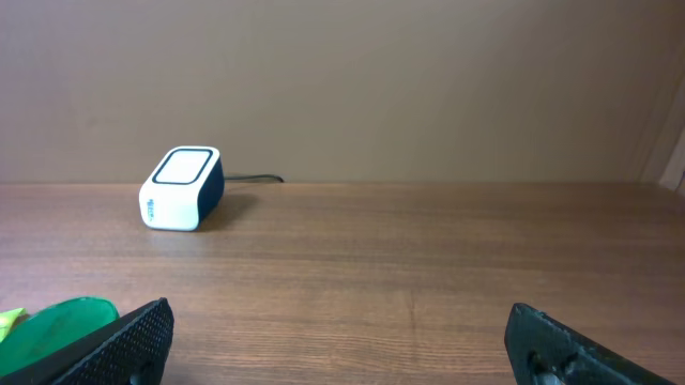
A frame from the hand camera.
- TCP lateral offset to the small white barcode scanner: left: 220 mm
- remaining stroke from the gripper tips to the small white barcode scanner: 362 mm
